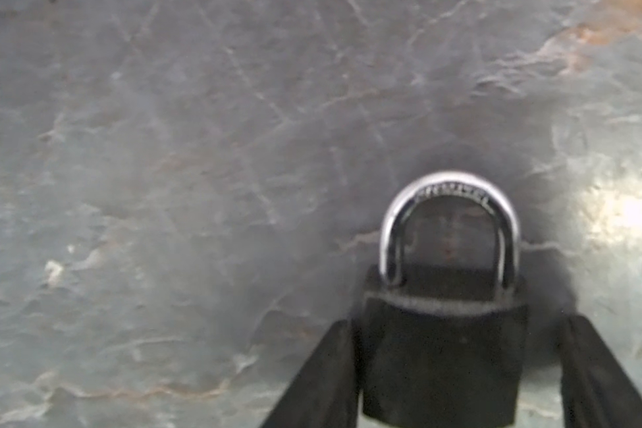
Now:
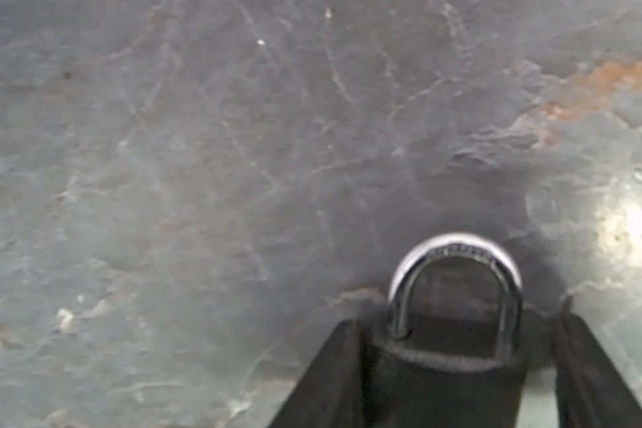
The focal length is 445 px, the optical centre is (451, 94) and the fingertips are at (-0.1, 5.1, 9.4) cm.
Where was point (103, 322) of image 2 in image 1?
[96, 274]
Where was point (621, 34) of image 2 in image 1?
out of view
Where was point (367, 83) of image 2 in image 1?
[385, 4]
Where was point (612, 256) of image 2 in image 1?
out of view
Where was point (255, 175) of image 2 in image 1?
[263, 108]
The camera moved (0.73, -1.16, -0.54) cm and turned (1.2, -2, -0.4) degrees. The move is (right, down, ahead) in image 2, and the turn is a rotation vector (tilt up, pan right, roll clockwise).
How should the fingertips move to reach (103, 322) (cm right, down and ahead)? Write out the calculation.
In image 1: (96, 274)
Lens distortion: small
Corrected for the turn = (96, 274) rotated by (-1.2, 2, 0.4) degrees = (117, 278)
Disparity in y = 278 - 322 = -44 px
Pixels from centre = 278 - 94 = 184 px
Depth = (focal length · move down - pixels from centre · move ahead) / disparity = (445 · (-1.16) - 184 · (-0.54)) / (-44) = (-516.2 - (-99.36)) / (-44) = -416.84 / (-44) = 9.5 cm
Right of the camera ≈ -7.5 cm
Down from the camera ≈ 4.6 cm
Offset = (right, down, depth) - fingertips = (-7.5, 4.6, 9.5) - (-0.1, 5.1, 9.4) = (-7.4, -0.5, 0.1) cm
Would closing now pinch that exact spot? no
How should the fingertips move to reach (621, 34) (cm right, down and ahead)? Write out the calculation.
In image 1: out of view, so can't triangulate
Depth by eye ≈ 8.2 cm
Right of the camera = (x - centre x) · depth / focal length = (621 - 451) · 8.2 / 445 = 3.1 cm
Down from the camera = (y - centre y) · depth / focal length = (34 - 94) · 8.2 / 445 = -1.1 cm
Offset = (right, down, depth) - fingertips = (3.1, -1.1, 8.2) - (-0.1, 5.1, 9.4) = (3.2, -6.2, -1.2) cm
Would closing now pinch that exact spot? no
